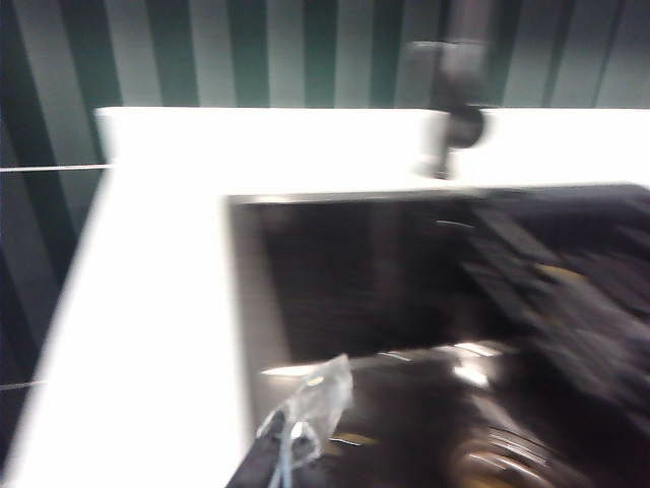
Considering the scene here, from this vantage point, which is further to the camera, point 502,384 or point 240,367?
point 502,384

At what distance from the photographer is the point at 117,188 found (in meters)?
0.428

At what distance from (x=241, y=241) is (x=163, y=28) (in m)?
0.254

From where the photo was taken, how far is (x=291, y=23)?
49.1 centimetres

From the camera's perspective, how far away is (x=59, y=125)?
477mm

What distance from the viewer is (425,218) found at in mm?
474

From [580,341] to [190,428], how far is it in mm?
282

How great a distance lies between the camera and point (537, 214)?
1.574ft

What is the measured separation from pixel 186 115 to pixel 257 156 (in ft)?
0.285

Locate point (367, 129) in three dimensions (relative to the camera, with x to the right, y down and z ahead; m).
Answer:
(0.040, -0.139, 0.556)

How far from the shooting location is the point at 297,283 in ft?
1.541

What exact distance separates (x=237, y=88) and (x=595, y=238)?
0.431m

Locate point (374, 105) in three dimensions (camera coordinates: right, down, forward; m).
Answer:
(0.049, -0.169, 0.557)

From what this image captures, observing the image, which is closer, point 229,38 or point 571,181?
point 229,38

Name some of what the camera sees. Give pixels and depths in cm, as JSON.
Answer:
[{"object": "wide black sunken sink", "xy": [366, 286], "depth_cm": 49.4}]

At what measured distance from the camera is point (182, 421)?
208 millimetres

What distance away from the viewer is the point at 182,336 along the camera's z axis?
0.256 metres

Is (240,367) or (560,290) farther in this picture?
(560,290)
